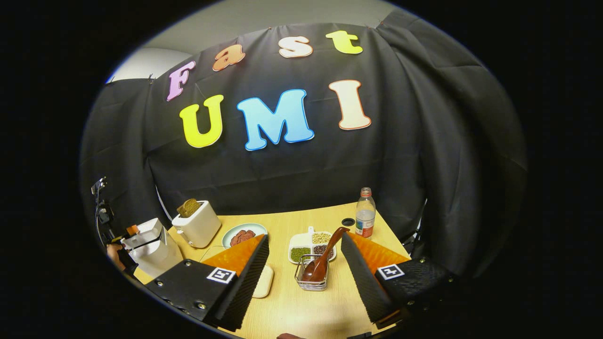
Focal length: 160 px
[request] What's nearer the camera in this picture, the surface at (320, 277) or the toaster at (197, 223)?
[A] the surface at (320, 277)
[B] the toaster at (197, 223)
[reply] A
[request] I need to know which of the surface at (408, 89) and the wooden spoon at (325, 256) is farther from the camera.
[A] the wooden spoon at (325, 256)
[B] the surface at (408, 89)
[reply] B
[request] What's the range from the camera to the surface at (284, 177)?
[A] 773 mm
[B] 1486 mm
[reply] A
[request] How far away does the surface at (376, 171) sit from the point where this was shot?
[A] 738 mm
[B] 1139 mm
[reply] A
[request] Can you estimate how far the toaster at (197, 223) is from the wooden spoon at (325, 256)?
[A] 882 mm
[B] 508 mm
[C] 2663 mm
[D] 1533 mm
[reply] B
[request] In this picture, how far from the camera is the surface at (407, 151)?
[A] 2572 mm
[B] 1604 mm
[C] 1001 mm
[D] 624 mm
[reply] D
